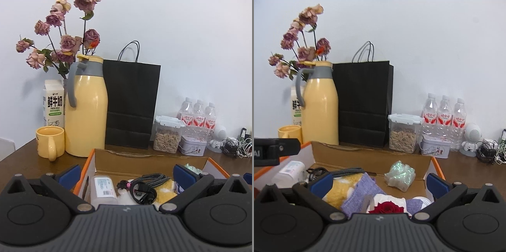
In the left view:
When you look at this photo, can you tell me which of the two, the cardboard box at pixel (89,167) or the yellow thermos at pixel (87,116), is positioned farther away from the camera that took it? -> The farther one is the yellow thermos.
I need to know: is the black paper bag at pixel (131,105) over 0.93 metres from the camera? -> No.
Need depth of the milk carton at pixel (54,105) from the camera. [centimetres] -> Around 48.5 centimetres.
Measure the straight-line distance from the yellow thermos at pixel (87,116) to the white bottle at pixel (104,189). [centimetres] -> Straight line: 24.6 centimetres.
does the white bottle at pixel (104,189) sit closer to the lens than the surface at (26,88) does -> Yes.
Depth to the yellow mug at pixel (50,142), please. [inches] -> It's about 14.0 inches away.
